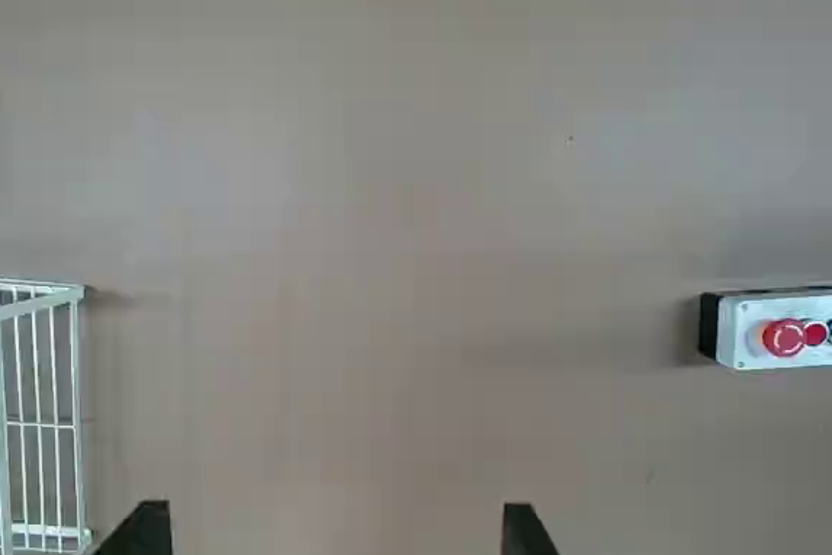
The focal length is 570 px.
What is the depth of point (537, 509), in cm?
66.8
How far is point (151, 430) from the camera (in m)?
0.65
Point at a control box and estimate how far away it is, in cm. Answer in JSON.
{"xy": [752, 329], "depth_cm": 55.6}
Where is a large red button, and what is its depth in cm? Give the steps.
Pixel: (784, 334)
Edge pixels: (784, 318), (784, 356)
Apparent size = 356 − 318 = 38 px
Physical size ≈ 3.7 cm
Distance = focal length × physical size ÷ apparent size = 570 × 3.7 ÷ 38 = 55.5 cm
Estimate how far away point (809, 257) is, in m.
0.61
